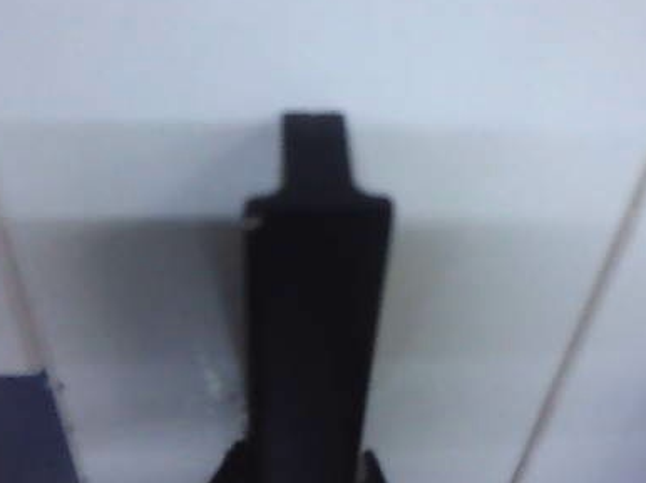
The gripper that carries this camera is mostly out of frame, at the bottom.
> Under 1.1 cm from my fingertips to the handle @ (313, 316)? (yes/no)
No
